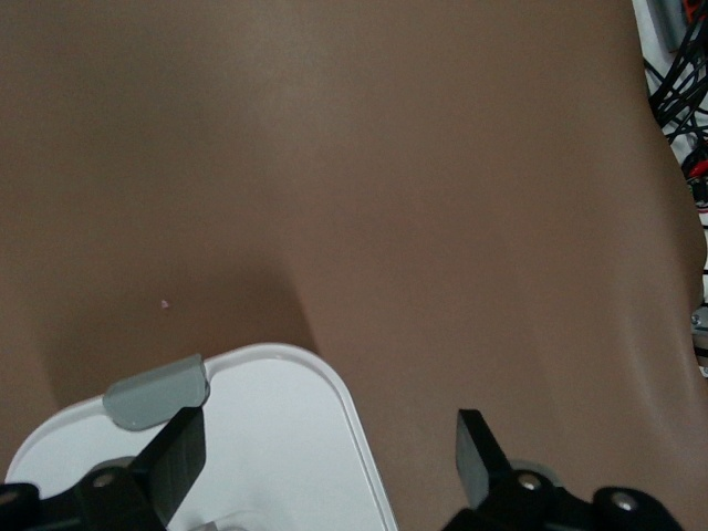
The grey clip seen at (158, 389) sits twenty-seven centimetres from the camera.
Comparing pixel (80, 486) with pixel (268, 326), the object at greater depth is pixel (268, 326).
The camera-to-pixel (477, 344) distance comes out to forty-seven centimetres.
